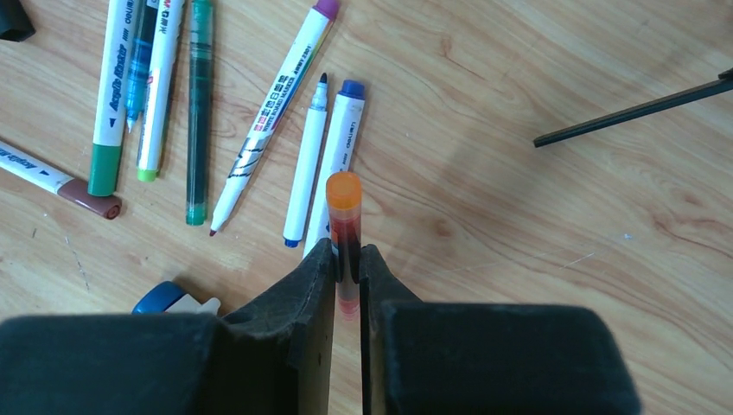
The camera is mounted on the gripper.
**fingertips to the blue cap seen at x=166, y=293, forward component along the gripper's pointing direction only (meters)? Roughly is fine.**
0.01 m in the pointing direction.

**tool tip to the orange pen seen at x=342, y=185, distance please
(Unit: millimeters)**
My estimate: 42 mm.

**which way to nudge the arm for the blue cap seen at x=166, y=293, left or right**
Left!

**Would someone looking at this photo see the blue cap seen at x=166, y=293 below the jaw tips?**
Yes.

